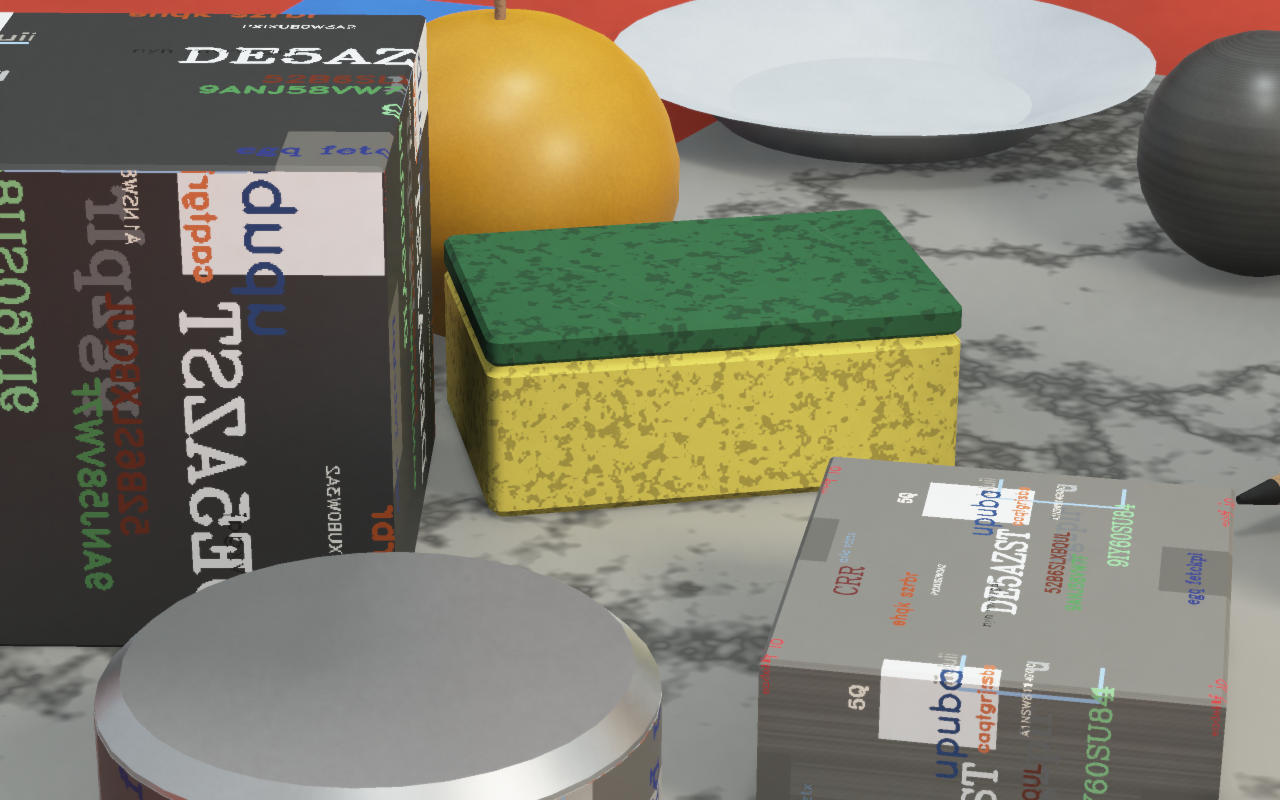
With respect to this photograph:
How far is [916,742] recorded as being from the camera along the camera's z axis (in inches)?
18.88

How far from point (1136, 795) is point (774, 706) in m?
0.057

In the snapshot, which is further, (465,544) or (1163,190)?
(1163,190)

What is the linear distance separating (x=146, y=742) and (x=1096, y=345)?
0.986ft

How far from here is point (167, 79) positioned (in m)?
0.558

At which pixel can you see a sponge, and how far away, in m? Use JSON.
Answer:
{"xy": [694, 358], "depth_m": 0.593}

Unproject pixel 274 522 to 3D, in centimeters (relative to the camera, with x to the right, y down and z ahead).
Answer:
(-6.3, 2.1, 53.7)

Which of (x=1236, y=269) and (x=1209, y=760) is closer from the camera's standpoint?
(x=1209, y=760)

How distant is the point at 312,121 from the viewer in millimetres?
535

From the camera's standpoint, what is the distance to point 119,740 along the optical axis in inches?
17.67

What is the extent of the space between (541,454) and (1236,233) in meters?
0.193

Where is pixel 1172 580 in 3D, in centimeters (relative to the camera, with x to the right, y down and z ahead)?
(8.7, 2.9, 50.6)

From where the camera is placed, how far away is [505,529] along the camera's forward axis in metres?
0.593

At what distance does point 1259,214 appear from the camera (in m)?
0.696

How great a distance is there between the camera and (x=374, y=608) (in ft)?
1.584

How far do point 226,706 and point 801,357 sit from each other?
0.585ft

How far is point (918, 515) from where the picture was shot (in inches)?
20.84
